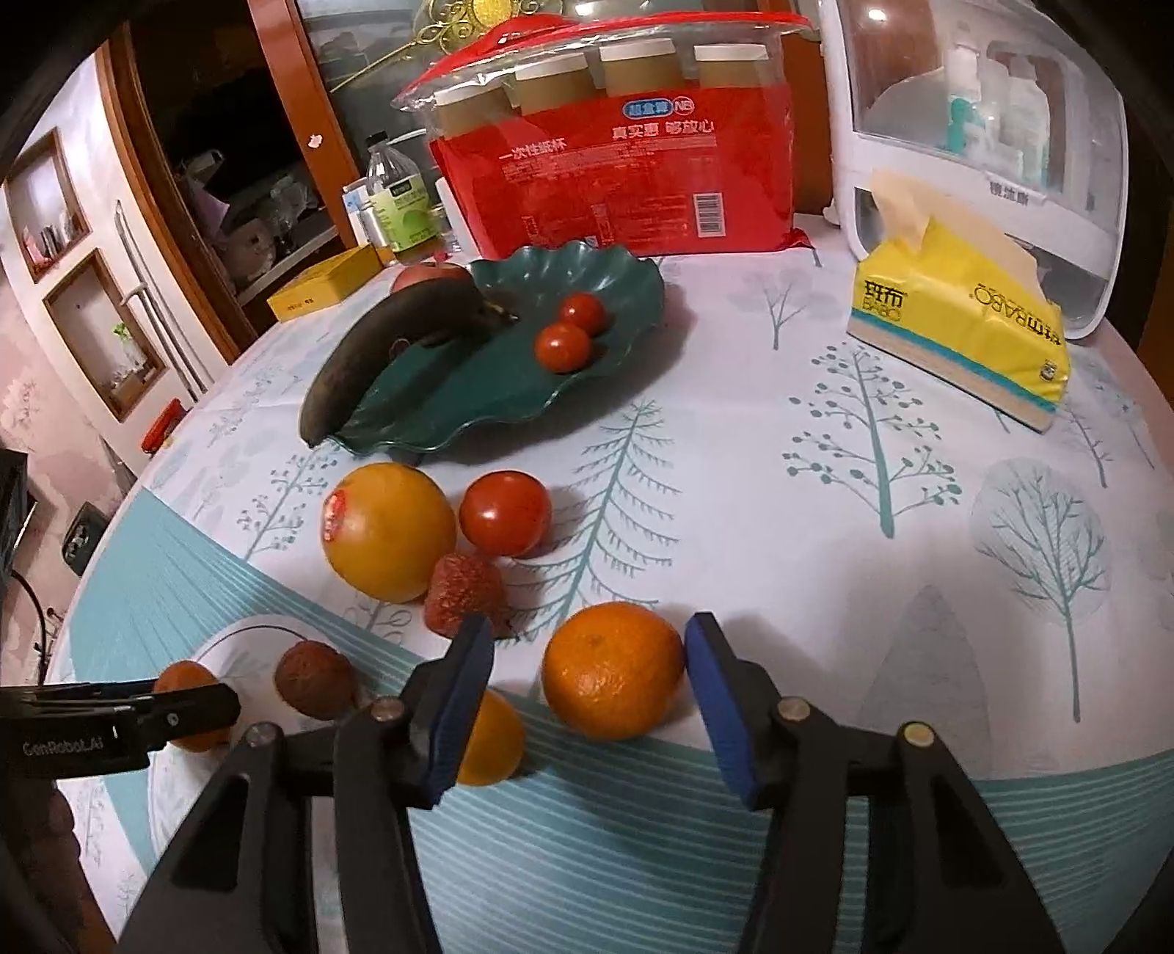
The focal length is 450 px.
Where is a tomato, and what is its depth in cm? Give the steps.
Pixel: (505, 513)
Opposite edges: (458, 514), (552, 514)
Apparent size = 552 - 458 = 94 px
Real size ≈ 3.6 cm
Depth = focal length · real size / apparent size = 450 · 3.6 / 94 = 17.2 cm
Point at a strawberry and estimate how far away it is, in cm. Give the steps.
Pixel: (464, 594)
Opposite edges: (425, 595), (507, 593)
Apparent size = √((507 - 425)² + (595 - 593)²) = 82 px
Real size ≈ 2.8 cm
Depth = focal length · real size / apparent size = 450 · 2.8 / 82 = 15.4 cm
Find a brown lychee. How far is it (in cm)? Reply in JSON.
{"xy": [315, 679], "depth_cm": 13.1}
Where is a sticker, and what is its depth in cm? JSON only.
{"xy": [335, 515], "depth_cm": 14.2}
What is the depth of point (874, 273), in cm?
18.2
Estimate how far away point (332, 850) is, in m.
0.109
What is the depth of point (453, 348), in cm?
28.6
